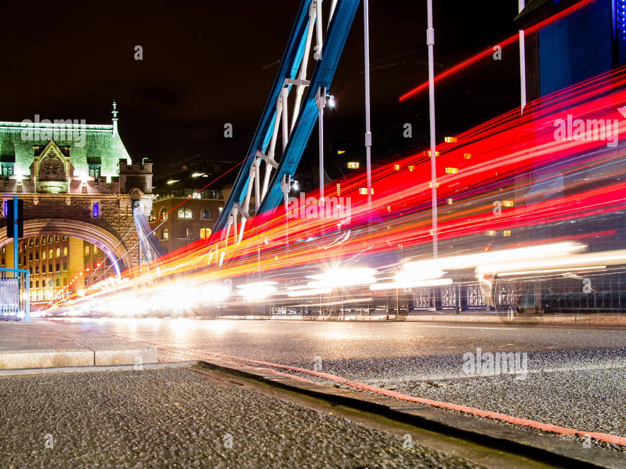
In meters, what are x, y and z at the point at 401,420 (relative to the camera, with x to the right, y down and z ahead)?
(0.39, 0.82, 2.73)

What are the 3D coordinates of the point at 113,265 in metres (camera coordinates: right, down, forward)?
(-14.68, 2.29, 46.00)

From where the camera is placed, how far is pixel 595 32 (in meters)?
16.7

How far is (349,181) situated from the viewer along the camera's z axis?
4943 cm

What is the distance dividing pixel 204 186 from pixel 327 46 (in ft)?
165

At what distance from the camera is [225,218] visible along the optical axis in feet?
127

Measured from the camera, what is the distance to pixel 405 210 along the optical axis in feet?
113

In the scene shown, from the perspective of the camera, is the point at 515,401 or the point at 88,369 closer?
the point at 515,401

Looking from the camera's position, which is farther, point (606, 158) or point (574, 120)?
point (574, 120)

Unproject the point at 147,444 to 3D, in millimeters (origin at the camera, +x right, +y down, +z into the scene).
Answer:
(-620, 785, 2331)

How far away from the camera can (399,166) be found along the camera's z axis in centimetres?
5661

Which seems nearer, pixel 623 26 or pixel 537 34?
pixel 623 26

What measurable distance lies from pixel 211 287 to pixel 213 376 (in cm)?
2435

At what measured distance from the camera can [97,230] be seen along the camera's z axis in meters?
46.0

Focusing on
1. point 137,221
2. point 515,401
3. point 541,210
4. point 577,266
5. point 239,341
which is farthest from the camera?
point 137,221

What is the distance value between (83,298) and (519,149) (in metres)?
43.1

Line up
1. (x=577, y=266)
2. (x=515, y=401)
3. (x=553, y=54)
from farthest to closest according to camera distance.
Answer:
(x=553, y=54) → (x=577, y=266) → (x=515, y=401)

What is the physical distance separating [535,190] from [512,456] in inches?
594

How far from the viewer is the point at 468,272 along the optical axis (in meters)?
15.1

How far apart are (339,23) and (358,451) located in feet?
83.1

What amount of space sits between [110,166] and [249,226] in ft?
73.1

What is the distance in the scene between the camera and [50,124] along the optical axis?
54.9 meters

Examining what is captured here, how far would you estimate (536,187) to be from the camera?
1626 cm
